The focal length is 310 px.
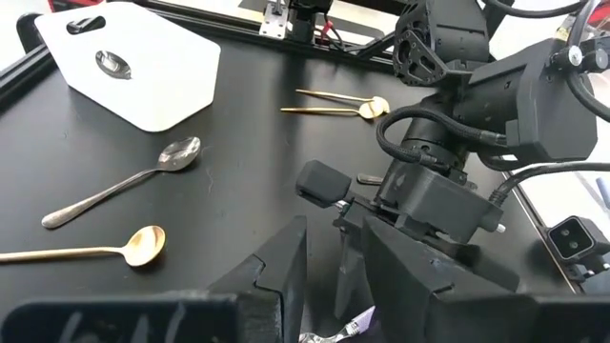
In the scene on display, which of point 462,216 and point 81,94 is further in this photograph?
point 81,94

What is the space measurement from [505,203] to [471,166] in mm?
77

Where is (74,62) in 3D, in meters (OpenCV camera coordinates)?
(-0.292, -0.140, 0.383)

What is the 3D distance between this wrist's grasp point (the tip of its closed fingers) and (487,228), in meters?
0.131

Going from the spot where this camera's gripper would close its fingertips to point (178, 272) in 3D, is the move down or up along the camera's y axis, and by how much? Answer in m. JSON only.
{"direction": "down", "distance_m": 0.072}

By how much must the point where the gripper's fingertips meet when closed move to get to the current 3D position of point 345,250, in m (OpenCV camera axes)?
(0.021, 0.044, 0.147)

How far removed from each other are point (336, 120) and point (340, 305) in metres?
0.320

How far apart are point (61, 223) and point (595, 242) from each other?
22.78 inches

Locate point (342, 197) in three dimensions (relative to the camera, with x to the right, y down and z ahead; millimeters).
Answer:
(27, 18, 241)

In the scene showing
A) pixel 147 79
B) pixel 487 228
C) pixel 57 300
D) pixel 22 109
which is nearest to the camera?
pixel 57 300

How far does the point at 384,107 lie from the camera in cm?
54.7

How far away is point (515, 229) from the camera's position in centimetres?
42.2

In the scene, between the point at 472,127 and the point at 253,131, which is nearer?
the point at 472,127

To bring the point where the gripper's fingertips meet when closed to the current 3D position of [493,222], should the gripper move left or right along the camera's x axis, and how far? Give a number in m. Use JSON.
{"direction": "right", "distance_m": 0.105}

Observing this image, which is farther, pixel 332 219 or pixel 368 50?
pixel 368 50

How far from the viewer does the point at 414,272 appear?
0.066 meters

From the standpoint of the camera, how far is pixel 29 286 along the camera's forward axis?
252 millimetres

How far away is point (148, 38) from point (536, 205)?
636 mm

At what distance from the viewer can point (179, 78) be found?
1.223 ft

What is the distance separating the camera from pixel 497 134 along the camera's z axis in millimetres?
203

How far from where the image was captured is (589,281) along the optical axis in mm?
378

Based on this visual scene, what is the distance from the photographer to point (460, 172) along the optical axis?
0.798 ft

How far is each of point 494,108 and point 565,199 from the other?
1.366 ft

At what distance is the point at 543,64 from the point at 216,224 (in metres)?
0.303

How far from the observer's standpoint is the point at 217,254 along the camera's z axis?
1.001 feet

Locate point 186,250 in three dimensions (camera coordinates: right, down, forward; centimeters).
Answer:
(-11.9, 7.4, 30.2)

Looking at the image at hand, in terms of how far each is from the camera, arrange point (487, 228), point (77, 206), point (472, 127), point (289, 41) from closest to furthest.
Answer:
point (487, 228)
point (472, 127)
point (77, 206)
point (289, 41)
